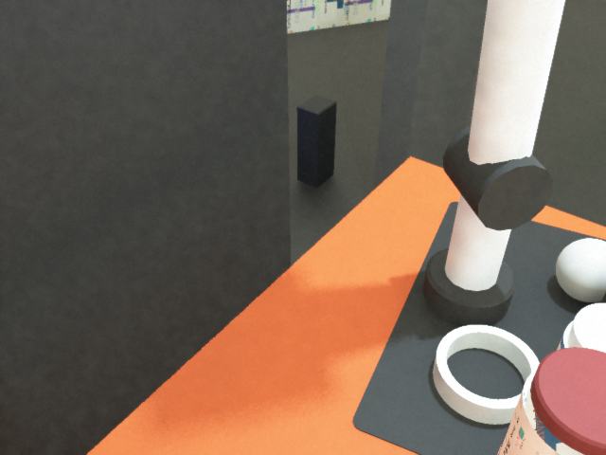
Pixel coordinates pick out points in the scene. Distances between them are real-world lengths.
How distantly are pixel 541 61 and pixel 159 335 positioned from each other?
0.682 m

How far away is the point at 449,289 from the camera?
60.2 cm

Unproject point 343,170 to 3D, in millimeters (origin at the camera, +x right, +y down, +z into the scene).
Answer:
(145, -206, 2147)

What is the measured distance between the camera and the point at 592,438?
1.138ft

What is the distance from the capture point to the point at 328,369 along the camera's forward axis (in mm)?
571

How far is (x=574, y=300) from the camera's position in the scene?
639mm

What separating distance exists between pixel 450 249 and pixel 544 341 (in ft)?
0.427

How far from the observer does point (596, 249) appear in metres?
0.602

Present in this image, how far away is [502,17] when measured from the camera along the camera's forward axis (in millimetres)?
433

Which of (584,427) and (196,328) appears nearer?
(584,427)

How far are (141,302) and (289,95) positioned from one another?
1.877m

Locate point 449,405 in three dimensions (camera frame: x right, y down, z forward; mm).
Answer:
(132, 160, 537)

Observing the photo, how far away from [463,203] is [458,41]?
4.284ft

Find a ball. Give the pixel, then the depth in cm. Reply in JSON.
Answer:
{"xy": [583, 269], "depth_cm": 59.9}

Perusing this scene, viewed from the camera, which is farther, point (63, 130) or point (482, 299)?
point (63, 130)

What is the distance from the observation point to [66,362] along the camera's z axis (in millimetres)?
774

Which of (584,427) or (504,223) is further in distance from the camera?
(504,223)

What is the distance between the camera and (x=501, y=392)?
549 mm
